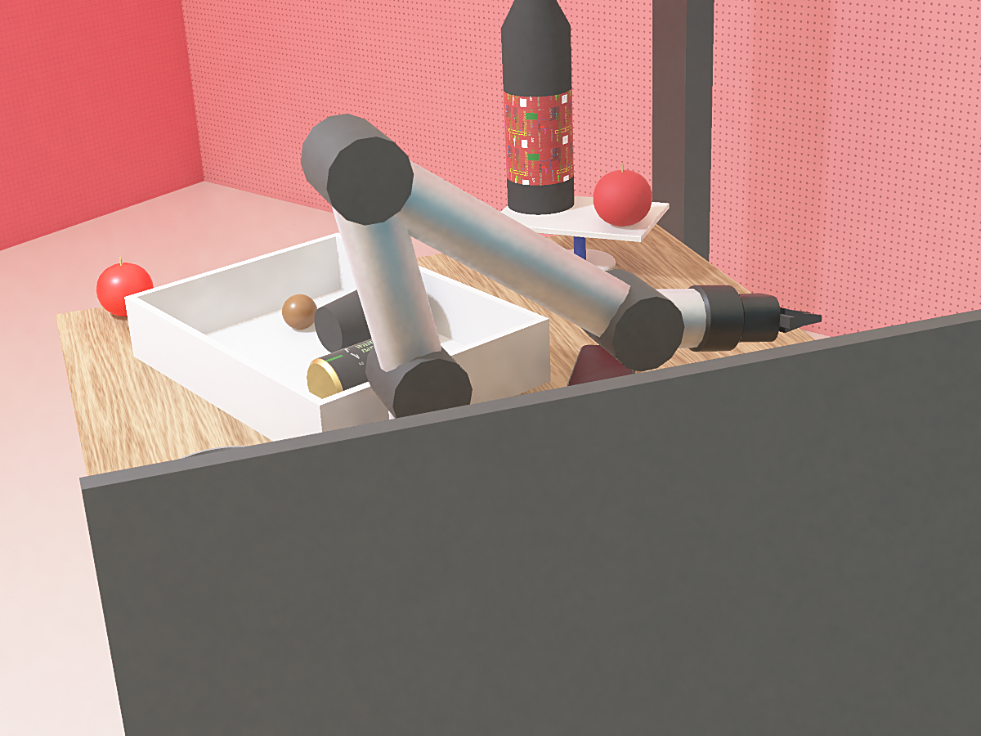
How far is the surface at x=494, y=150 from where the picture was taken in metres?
4.60 metres
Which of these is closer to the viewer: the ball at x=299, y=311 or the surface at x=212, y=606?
The surface at x=212, y=606
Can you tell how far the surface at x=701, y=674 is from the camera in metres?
1.39 metres
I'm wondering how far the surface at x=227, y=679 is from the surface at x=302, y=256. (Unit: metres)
0.77 metres
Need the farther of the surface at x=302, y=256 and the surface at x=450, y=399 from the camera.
The surface at x=302, y=256
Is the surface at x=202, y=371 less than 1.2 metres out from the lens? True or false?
False
